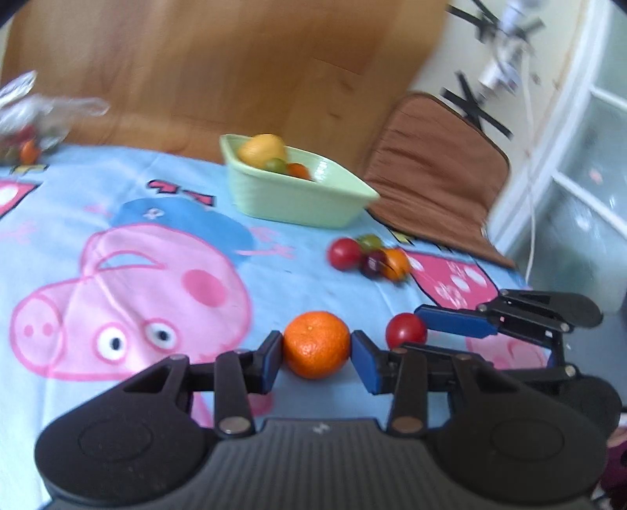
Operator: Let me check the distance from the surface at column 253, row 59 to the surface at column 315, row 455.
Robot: Approximately 45.3 cm.
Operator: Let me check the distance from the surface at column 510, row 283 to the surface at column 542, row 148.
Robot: Approximately 40.4 cm.
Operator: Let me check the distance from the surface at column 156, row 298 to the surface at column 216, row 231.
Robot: Approximately 9.6 cm.
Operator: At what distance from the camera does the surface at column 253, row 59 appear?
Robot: Approximately 33.4 cm.
